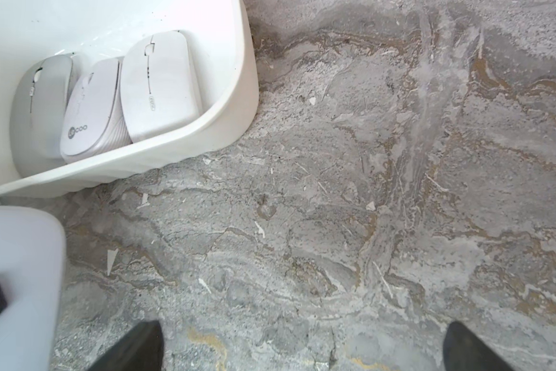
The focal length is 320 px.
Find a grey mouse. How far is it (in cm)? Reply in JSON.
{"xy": [45, 85], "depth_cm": 28.8}
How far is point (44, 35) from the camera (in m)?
0.299
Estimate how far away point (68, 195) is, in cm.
28.1
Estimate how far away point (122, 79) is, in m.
0.261
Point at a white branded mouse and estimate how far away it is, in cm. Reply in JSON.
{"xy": [160, 87], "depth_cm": 24.7}
